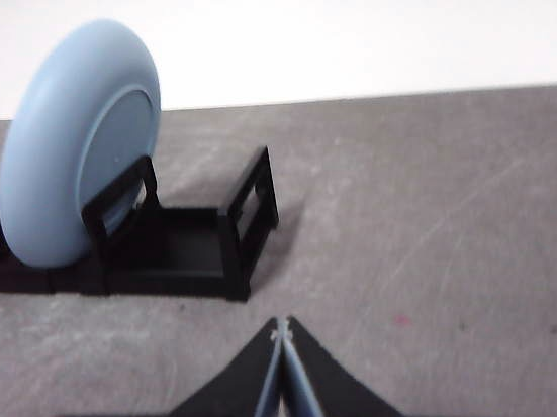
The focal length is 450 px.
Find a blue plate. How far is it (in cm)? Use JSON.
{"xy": [87, 120], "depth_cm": 29.4}
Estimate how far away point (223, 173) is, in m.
0.550
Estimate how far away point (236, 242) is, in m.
0.322
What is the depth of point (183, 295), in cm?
35.6
